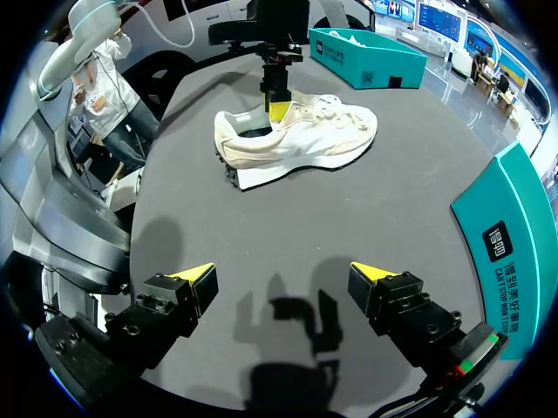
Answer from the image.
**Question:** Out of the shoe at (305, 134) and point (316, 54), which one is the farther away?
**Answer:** Of the shoe at (305, 134) and point (316, 54), the more remote from the camera is point (316, 54).

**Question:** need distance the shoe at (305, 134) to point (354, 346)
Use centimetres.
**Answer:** A straight line from the shoe at (305, 134) to point (354, 346) would be 29.7 centimetres long.

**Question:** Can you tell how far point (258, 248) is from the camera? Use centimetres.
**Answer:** Point (258, 248) sits 25.2 centimetres from the camera.

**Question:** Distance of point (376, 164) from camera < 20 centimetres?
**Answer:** no

